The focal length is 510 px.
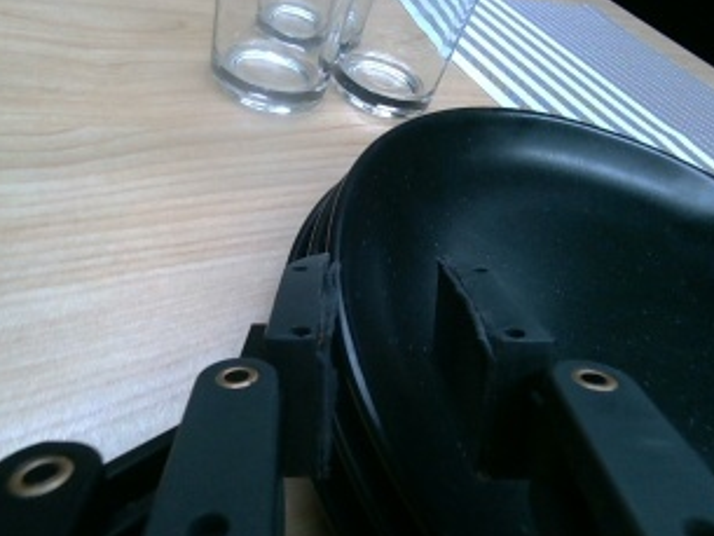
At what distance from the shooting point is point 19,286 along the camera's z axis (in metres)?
0.14

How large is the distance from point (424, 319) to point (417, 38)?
0.15 m

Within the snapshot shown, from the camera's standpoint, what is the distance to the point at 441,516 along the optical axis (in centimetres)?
7.7

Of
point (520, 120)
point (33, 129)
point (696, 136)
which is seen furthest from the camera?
point (696, 136)

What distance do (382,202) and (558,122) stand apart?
9.9 centimetres

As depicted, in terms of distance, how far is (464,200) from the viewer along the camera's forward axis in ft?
0.64

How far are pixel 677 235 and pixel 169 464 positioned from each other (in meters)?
0.23

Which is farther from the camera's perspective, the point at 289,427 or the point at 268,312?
the point at 268,312

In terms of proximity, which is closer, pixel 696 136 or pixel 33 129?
pixel 33 129

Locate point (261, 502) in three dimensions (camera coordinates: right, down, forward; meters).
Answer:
(-0.009, 0.023, 0.048)

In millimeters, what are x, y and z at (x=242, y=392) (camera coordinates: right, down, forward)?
(-15, 16, 65)

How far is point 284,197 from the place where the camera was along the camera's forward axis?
0.20 m

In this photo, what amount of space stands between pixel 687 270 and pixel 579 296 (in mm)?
57

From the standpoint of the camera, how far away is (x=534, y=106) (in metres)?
0.33

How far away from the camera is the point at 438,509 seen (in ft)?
0.26

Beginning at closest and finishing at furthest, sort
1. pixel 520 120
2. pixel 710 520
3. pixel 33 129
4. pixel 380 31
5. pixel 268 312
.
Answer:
pixel 710 520
pixel 268 312
pixel 33 129
pixel 520 120
pixel 380 31

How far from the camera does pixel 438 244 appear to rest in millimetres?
178

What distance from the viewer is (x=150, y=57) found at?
0.786 ft

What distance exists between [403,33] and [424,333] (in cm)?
15.8

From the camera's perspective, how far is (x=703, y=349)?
186 mm

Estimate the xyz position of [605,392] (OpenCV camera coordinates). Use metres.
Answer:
(0.032, 0.016, 0.067)

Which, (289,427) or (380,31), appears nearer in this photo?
(289,427)

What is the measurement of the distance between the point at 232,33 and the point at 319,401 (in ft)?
0.63
